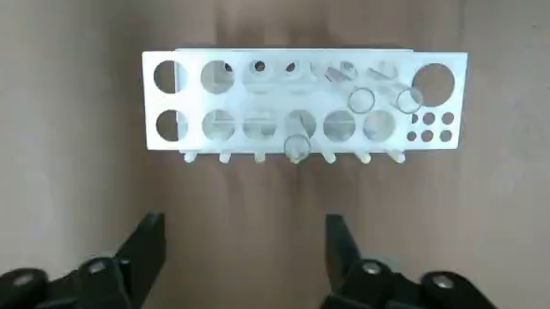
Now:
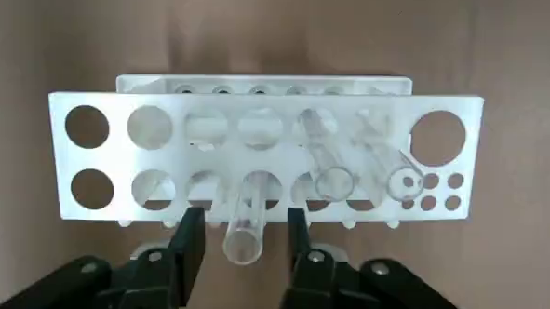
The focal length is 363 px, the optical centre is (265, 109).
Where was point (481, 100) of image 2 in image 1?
[467, 54]
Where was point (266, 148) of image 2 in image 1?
[304, 93]
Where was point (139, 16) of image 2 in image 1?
[192, 1]
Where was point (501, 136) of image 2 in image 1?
[488, 99]
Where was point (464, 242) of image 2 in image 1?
[460, 190]
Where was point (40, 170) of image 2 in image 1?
[107, 130]
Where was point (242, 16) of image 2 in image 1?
[275, 1]
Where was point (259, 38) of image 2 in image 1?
[288, 19]
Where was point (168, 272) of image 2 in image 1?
on the gripper
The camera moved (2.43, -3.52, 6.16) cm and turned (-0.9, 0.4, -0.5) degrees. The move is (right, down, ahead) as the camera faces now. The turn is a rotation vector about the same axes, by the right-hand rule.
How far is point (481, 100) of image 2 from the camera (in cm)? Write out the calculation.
In image 1: (467, 54)
Lens distortion: small
Corrected for the turn = (467, 54) rotated by (0.9, -0.4, 0.5) degrees = (465, 50)
Disparity in y = 50 - 100 = -50 px
Pixels from centre = 50 - 109 = -59 px
Depth = (focal length * move down - pixels from centre * move ahead) / disparity = (363 * (-3.52) - (-59) * 6.16) / (-50) = (-1277.76 - (-363.44)) / (-50) = -914.32 / (-50) = 18.3 cm
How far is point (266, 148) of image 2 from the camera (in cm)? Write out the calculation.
In image 1: (304, 93)
Lens distortion: small
Corrected for the turn = (304, 93) rotated by (0.9, -0.4, 0.5) degrees = (302, 88)
Disparity in y = 88 - 148 = -60 px
Pixels from centre = 88 - 109 = -21 px
Depth = (focal length * move down - pixels from centre * move ahead) / disparity = (363 * (-3.52) - (-21) * 6.16) / (-60) = (-1277.76 - (-129.36)) / (-60) = -1148.4 / (-60) = 19.1 cm
